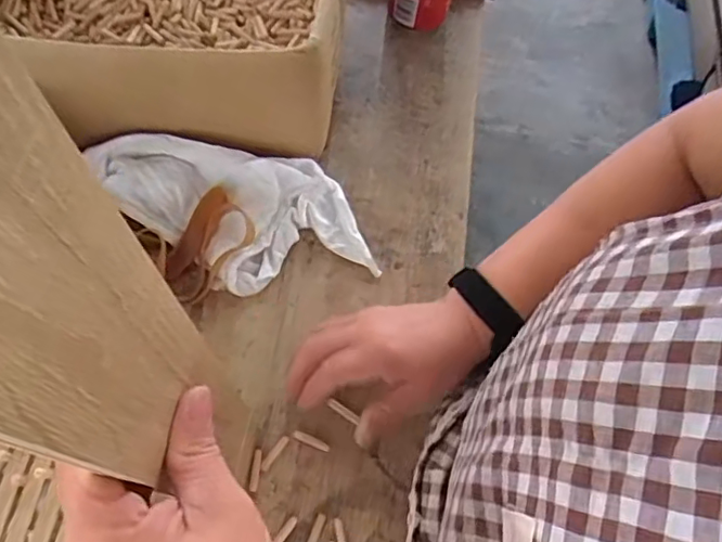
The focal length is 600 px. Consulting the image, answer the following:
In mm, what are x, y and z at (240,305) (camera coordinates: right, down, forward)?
(-104, 29, 512)

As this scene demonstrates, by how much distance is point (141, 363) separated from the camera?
20.4cm

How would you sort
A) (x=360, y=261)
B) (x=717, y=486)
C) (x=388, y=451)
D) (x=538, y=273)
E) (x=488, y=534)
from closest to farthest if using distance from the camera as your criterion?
(x=717, y=486), (x=488, y=534), (x=538, y=273), (x=388, y=451), (x=360, y=261)

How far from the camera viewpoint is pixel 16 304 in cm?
12.7

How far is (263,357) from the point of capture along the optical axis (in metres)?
0.492

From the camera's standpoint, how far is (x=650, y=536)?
19.7 centimetres

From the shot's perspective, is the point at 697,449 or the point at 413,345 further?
the point at 413,345

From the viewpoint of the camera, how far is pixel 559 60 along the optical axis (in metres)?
1.516

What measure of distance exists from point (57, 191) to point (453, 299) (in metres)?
0.352

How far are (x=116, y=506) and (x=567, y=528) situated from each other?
0.162m

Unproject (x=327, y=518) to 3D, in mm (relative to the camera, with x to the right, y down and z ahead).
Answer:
(-25, 183, 451)

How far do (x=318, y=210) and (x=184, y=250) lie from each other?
12.2 cm

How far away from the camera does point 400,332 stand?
0.425 m

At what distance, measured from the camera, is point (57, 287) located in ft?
0.471

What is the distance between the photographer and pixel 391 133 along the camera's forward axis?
59.2cm

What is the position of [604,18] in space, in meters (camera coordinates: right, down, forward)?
(0.613, -0.639, 1.556)

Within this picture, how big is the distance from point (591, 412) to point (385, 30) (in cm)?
51.5

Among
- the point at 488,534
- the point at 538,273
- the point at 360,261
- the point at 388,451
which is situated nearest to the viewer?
the point at 488,534

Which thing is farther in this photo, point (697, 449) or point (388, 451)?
point (388, 451)

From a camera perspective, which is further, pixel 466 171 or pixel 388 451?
pixel 466 171

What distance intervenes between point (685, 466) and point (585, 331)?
0.202ft

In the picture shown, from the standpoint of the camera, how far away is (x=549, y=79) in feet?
4.925

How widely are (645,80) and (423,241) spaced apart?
1.243 metres
